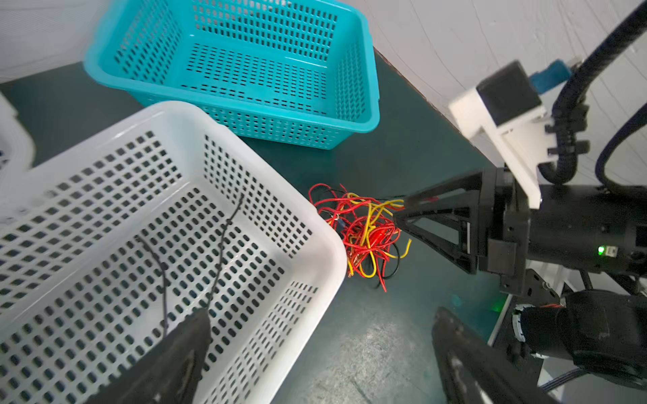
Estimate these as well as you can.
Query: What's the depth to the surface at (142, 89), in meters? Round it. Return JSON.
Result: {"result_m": 0.24}
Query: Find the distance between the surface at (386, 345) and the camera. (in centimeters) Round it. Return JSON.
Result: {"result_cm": 31}
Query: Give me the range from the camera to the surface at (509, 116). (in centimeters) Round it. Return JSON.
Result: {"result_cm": 15}
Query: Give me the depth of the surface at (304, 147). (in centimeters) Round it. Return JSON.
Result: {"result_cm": 40}
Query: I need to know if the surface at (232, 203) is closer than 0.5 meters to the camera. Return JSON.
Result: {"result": true}
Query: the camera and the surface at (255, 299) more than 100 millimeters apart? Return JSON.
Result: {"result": true}
